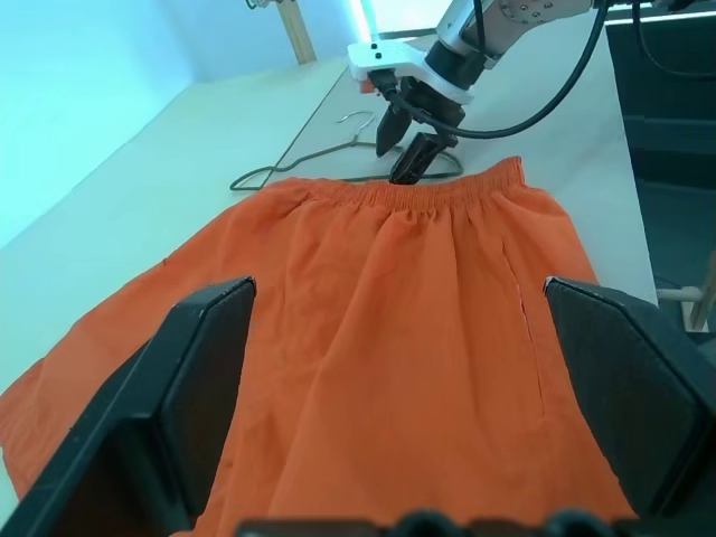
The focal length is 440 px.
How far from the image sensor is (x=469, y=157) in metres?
0.452

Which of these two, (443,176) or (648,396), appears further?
(443,176)

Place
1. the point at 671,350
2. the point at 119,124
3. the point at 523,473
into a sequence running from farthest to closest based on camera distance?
1. the point at 119,124
2. the point at 523,473
3. the point at 671,350

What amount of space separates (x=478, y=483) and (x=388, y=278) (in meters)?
0.160

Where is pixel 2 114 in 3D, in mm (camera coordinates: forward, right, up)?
(635, -520, 226)

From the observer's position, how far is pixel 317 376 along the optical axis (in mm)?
276

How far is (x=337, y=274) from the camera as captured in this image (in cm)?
37.6

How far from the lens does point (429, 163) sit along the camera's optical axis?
0.441 metres

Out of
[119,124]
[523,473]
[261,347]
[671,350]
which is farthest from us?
[119,124]

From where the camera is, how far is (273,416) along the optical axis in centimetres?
28.9

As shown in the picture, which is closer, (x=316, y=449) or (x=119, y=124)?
(x=316, y=449)

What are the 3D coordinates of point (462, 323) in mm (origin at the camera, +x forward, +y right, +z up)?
(292, 69, -36)

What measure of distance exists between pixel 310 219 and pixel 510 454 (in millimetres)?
286

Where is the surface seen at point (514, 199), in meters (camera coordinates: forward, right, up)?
(0.349, 0.123, 0.055)

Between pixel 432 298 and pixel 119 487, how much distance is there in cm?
26.4

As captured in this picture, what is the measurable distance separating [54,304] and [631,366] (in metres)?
0.584

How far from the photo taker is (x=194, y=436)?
0.067m

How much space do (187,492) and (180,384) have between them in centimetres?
1.8

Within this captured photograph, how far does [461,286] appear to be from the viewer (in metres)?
0.317

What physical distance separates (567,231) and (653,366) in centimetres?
26.5

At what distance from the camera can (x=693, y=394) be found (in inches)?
2.37

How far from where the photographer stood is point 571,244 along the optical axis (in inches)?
11.79

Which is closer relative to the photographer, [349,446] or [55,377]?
[349,446]
